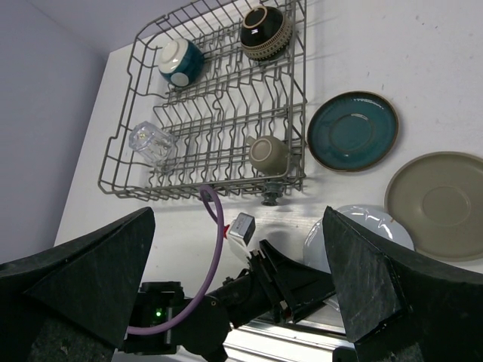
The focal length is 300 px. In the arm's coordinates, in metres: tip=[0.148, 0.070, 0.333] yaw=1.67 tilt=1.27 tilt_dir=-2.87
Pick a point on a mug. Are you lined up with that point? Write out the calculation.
Mug: at (269, 152)
Going straight down, the gripper lands at: (361, 261)
Error right in the image ≈ -0.110 m
Error up in the image ≈ 0.169 m
Image right, in the arm's axes = (cos(yaw), sin(yaw)) = (cos(1.67), sin(1.67)) = (-0.099, 0.995)
Image up, in the arm's axes = (-sin(yaw), cos(yaw)) = (-0.995, -0.099)
Move = error right × image right + error up × image up = -0.110 × (-0.099, 0.995) + 0.169 × (-0.995, -0.099) = (-0.157, -0.126) m
Target = tip + move = (0.148, 0.070) + (-0.157, -0.126) = (-0.009, -0.056) m
Length of the move = √((-0.157)² + (-0.126)²) = 0.201 m
Lined up (within 0.02 m)? 0.201 ≥ 0.02, so no
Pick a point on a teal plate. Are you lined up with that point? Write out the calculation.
Teal plate: at (352, 130)
Going straight down, the gripper lands at: (361, 261)
Error right in the image ≈ 0.012 m (measured parallel to the ground, though from here the point appears left of the landing spot)
Error up in the image ≈ 0.205 m
Image right, in the arm's axes = (cos(yaw), sin(yaw)) = (cos(1.67), sin(1.67)) = (-0.099, 0.995)
Image up, in the arm's axes = (-sin(yaw), cos(yaw)) = (-0.995, -0.099)
Move = error right × image right + error up × image up = 0.012 × (-0.099, 0.995) + 0.205 × (-0.995, -0.099) = (-0.205, -0.008) m
Target = tip + move = (0.148, 0.070) + (-0.205, -0.008) = (-0.057, 0.062) m
Length of the move = √((-0.205)² + (-0.008)²) = 0.205 m
Lined up (within 0.02 m)? 0.205 ≥ 0.02, so no
